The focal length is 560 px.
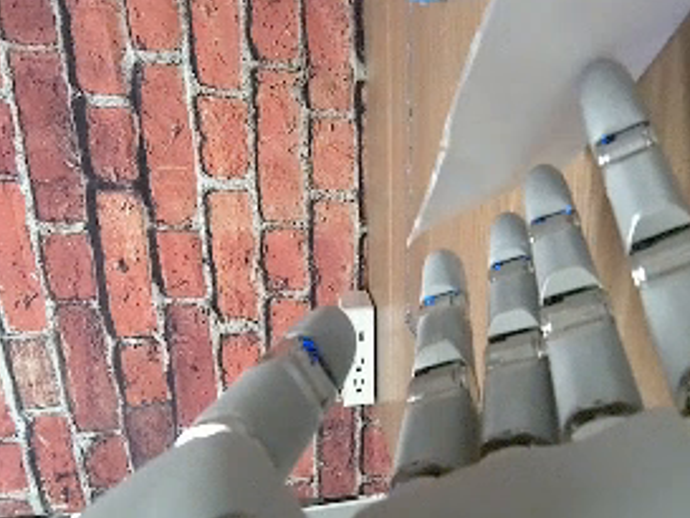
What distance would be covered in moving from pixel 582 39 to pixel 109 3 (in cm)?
69.0

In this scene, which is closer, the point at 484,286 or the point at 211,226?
the point at 484,286

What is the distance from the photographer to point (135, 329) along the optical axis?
0.814m

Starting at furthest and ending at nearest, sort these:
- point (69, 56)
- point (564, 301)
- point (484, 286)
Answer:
point (69, 56)
point (484, 286)
point (564, 301)

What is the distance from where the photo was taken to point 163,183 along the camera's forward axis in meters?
0.769

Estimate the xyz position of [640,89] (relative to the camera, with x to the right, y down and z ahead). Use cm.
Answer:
(9.8, -5.1, 17.8)

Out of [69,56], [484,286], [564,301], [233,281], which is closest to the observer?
[564,301]

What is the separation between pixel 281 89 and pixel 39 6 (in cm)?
27.4

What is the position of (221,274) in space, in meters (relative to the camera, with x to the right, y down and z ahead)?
(-0.165, 0.023, 0.807)

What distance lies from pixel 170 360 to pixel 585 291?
776mm

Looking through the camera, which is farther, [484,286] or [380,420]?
[380,420]

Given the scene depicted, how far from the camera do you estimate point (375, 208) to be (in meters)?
0.717

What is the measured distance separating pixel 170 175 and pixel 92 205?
10.3cm

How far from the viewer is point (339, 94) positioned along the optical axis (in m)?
0.765

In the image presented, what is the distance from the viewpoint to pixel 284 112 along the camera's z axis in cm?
76.3

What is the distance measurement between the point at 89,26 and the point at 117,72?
5.0cm

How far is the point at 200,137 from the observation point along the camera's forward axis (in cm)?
76.0

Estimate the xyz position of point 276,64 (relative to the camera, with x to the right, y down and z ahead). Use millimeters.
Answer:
(-80, -222, 748)

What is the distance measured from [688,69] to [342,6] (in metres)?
0.639

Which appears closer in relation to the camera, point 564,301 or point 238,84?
point 564,301

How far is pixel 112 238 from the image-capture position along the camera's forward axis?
781 mm

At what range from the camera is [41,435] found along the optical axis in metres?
0.844

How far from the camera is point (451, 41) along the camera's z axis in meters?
0.379
